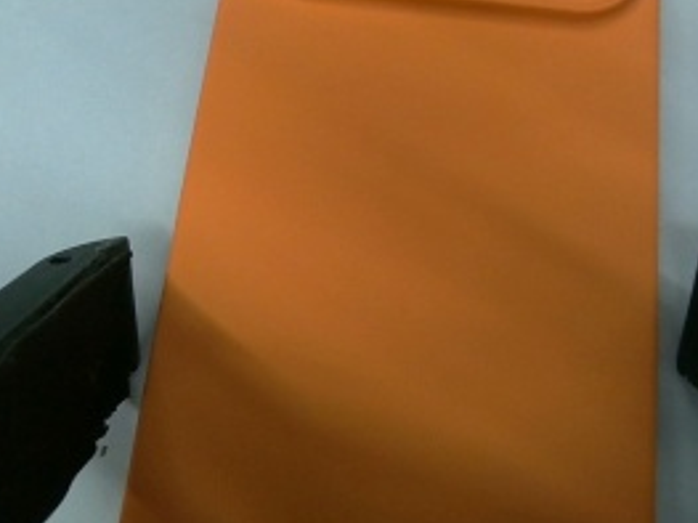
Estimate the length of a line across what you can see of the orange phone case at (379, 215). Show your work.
Actual size ≈ 7.3 cm
Edge pixels: (179, 215), (656, 215)
Apparent size = 656 − 179 = 477 px
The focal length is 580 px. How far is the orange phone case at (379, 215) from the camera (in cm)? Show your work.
Depth = focal length × actual size ÷ apparent size = 580 × 7.3 ÷ 477 = 8.9 cm
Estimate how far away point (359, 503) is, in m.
0.075
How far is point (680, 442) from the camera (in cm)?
8.1
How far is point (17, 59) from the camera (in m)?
0.108
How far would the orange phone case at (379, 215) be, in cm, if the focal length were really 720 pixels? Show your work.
Depth = focal length × actual size ÷ apparent size = 720 × 7.3 ÷ 477 = 11.0 cm
